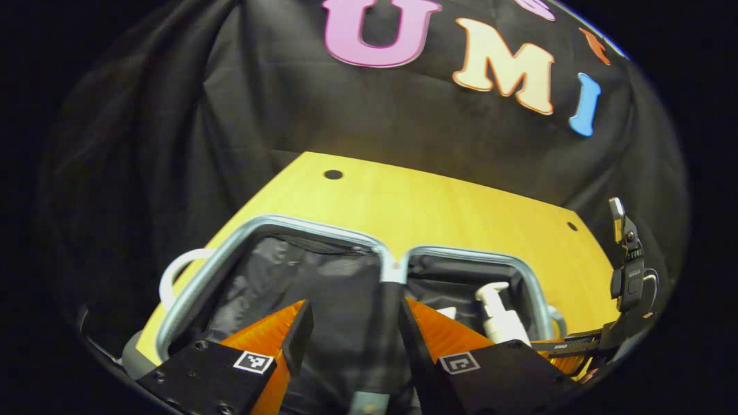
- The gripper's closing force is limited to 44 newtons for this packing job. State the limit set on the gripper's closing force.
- The closing force is limited to 44 newtons.
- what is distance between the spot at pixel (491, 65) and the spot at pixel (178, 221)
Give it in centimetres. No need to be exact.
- About 110 centimeters.
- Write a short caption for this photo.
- Gripper over an open suitcase
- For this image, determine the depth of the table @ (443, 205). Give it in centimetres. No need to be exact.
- Estimated at 53 centimeters.
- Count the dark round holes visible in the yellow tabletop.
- Two holes
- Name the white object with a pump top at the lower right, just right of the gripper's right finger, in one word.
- Bottle
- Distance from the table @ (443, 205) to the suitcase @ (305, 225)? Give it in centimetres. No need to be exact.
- roughly 35 centimeters
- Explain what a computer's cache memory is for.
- Cache memory keeps frequently used data close to the processor so it can be reached faster.
